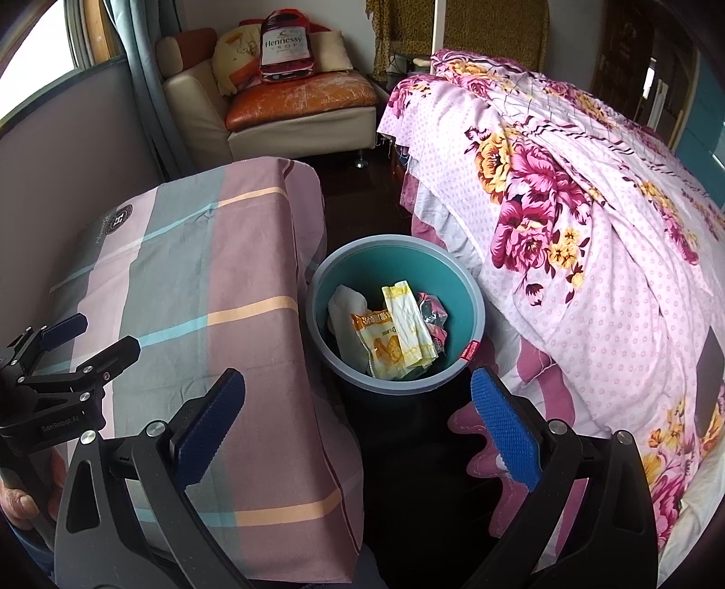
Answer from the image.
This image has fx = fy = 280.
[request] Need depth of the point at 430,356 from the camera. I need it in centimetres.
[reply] 37.8 cm
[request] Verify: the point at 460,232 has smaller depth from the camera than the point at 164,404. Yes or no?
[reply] no
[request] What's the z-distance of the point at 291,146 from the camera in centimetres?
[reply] 103.7 cm
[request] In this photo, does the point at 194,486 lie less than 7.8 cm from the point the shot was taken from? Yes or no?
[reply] no
